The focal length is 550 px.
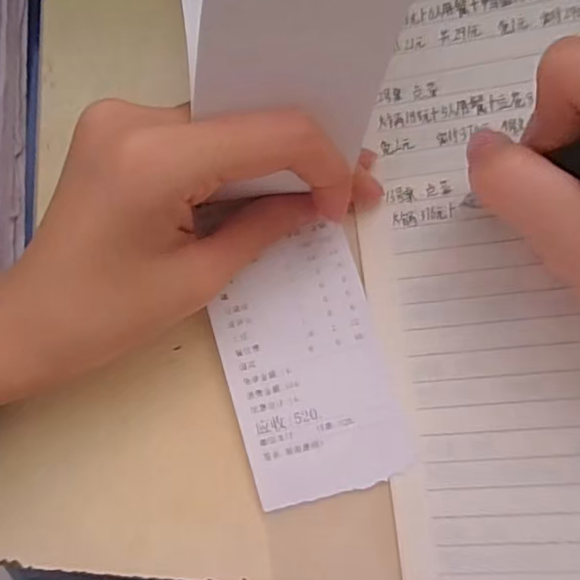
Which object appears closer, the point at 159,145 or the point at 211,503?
the point at 159,145

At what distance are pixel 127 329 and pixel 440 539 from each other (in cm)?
12.5

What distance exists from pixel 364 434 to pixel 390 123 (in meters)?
0.111

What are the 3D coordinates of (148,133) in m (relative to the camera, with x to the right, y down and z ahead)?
(-0.037, -0.040, 0.137)

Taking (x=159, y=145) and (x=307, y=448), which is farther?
(x=307, y=448)

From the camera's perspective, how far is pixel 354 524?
0.196 m

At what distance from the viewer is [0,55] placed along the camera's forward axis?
19.8 cm

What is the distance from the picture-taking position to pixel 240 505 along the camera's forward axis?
0.195 metres

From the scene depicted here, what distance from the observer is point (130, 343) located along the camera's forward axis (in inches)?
6.57

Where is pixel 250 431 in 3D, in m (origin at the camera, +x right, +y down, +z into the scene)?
(-0.015, 0.050, 0.194)

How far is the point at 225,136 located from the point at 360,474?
4.87 inches

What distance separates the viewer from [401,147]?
0.208m

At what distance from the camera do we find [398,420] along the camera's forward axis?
0.198m

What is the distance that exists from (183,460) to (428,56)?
17.1 cm

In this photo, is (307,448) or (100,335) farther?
(307,448)

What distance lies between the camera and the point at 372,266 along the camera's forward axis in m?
0.204

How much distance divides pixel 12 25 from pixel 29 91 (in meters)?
0.026

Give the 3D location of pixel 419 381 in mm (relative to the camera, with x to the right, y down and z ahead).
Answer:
(42, 32, 200)

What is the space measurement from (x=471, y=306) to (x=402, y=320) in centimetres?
2.2

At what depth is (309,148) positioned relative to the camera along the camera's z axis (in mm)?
156

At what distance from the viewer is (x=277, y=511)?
195 millimetres
